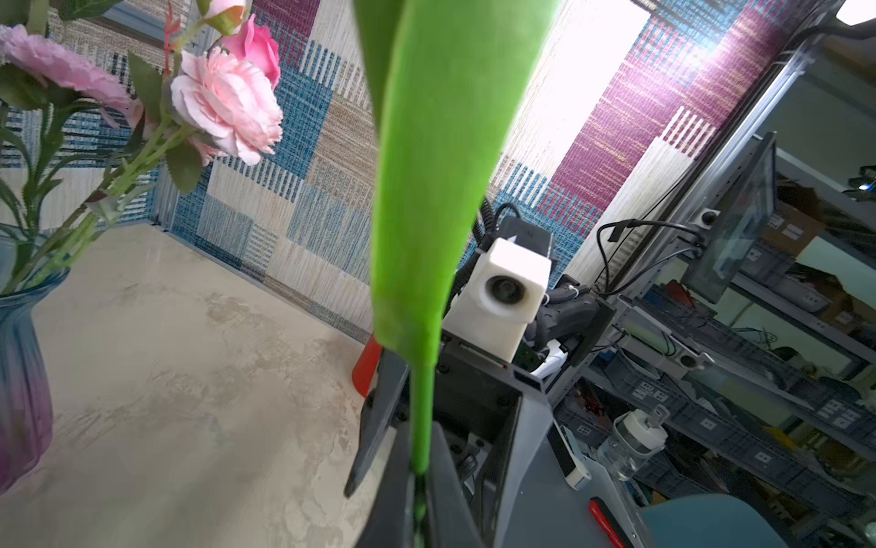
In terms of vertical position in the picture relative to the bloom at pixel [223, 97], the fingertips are further down.
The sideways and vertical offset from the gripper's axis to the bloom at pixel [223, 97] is 0.14 metres left and 0.09 metres up.
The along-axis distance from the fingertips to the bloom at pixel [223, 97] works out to 0.18 metres.
